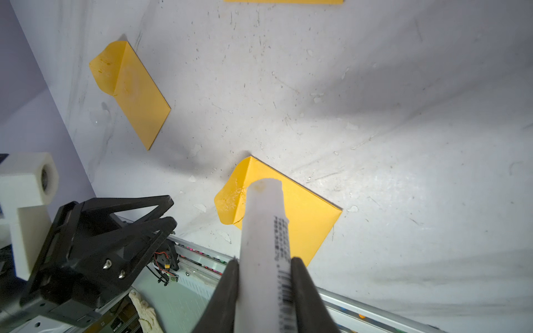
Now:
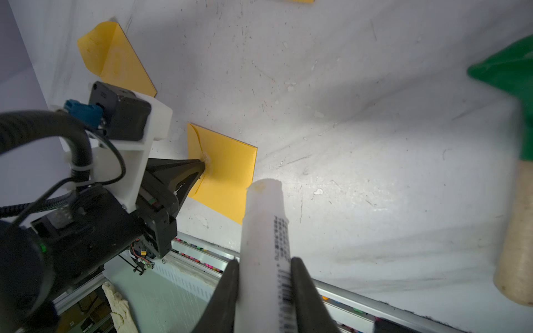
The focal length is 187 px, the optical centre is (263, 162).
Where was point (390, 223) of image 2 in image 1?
[440, 244]
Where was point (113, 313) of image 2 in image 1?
[141, 319]
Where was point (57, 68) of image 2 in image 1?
[71, 89]
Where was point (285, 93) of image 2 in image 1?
[311, 105]
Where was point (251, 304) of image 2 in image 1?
on the gripper
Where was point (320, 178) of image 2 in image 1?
[355, 194]
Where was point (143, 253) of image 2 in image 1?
[167, 266]
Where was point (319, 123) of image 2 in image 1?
[353, 136]
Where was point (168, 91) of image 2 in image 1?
[182, 107]
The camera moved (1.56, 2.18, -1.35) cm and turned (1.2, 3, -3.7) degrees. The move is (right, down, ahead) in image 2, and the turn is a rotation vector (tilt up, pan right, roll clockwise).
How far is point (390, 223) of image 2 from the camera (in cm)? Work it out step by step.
In image 1: (440, 244)
Lens distortion: small, but non-square pixels can throw off triangulation
Estimated depth: about 17.1 cm
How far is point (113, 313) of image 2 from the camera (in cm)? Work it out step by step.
In image 1: (141, 319)
Lens distortion: small, but non-square pixels can throw off triangulation
Estimated depth: about 66.8 cm
